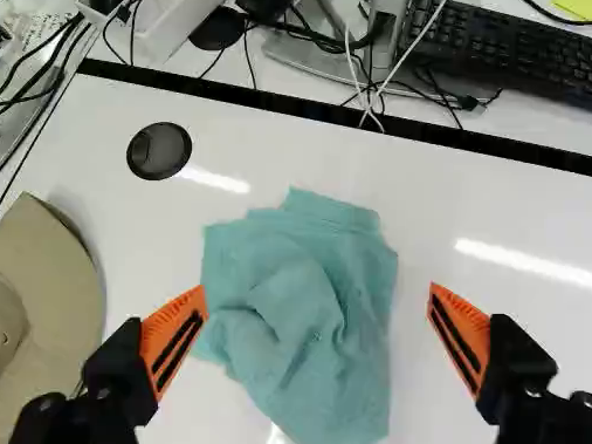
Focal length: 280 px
With columns numbered from the right edge, is the column shift that would bring the tan brimmed hat to the centre negative or positive?
=> Negative
Tap the round black grommet on its side nearest the tan brimmed hat. Does it scoot left or right as the camera sees it?
=> Right
To set a cup down as far from the round black grommet as possible, which side of the image should it go on, right or left?
=> Right
